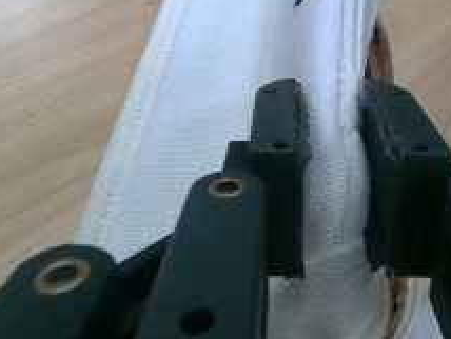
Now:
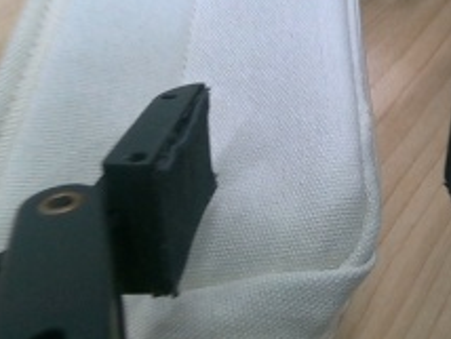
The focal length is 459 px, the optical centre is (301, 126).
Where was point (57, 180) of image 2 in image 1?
[160, 234]
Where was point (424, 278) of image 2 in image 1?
out of view
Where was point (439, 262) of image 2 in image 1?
out of view
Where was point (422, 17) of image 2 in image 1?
out of view
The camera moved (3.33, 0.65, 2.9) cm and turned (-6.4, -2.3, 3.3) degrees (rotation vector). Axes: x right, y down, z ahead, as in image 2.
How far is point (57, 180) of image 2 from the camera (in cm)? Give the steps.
In image 1: (160, 234)
Lens distortion: small
Corrected for the turn = (160, 234) rotated by (6.4, 2.3, -3.3) degrees = (187, 187)
Disparity in x = 187 − 57 = 130 px
Pixels from centre = 187 − 301 = -114 px
Depth = (focal length × move right − pixels from centre × move ahead) ÷ disparity = (459 × 3.33 − (-114) × 2.9) ÷ 130 = (1528.47 − (-330.6)) ÷ 130 = 1859.07 ÷ 130 = 14.3 cm
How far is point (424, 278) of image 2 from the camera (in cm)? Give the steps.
In image 1: out of view, so can't triangulate
Depth ≈ 14.9 cm
